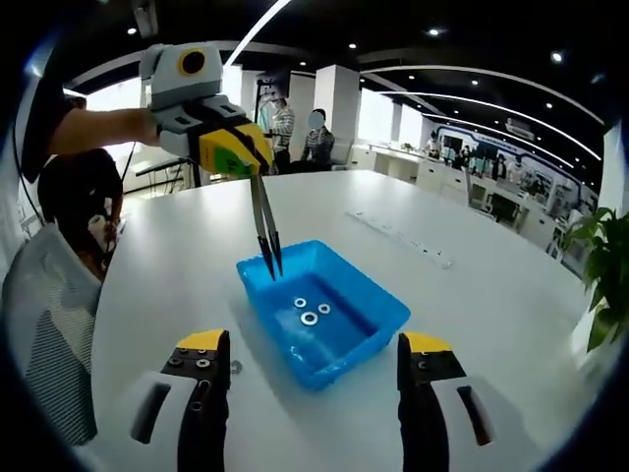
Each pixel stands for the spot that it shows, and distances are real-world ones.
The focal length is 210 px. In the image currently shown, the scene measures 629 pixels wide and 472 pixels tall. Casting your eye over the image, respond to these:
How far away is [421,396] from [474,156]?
5.45 metres

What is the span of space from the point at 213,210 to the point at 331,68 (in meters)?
4.31

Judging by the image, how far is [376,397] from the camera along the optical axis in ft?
0.49

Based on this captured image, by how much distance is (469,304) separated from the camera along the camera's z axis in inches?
10.01

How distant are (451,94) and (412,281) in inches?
203.17

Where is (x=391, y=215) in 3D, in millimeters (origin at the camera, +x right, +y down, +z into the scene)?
(207, -71, 543)

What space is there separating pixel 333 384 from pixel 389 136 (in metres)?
5.89

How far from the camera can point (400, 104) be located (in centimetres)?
458.6

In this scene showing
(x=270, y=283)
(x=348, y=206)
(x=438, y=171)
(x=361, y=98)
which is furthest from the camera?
(x=361, y=98)

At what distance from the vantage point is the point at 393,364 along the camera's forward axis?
18.1 cm

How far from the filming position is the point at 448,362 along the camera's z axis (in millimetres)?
90

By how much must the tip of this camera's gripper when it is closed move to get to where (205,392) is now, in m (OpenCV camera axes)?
(-0.059, 0.013, -0.054)

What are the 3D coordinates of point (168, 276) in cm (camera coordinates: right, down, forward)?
(-23.3, 5.6, 26.5)

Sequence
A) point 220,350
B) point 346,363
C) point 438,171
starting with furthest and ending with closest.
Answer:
point 438,171 → point 346,363 → point 220,350

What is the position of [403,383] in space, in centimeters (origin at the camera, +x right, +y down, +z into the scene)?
(5.3, 8.6, 9.6)

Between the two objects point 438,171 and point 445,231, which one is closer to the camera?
point 445,231

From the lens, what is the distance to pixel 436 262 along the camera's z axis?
35.6 centimetres

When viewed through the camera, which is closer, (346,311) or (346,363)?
(346,363)

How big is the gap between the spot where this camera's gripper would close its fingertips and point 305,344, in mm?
90

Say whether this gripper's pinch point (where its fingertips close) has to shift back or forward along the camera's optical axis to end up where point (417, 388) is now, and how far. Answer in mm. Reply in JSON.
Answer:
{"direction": "back", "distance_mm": 48}

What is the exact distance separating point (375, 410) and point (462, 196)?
2501 mm

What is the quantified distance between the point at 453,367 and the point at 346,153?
2536 mm

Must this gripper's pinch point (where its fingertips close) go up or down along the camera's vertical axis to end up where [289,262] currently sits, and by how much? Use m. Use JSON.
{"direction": "up", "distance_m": 0.034}

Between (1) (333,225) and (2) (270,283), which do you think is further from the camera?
(1) (333,225)

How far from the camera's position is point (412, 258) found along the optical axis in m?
0.36

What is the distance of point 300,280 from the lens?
0.954 ft

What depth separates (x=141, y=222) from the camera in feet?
1.35
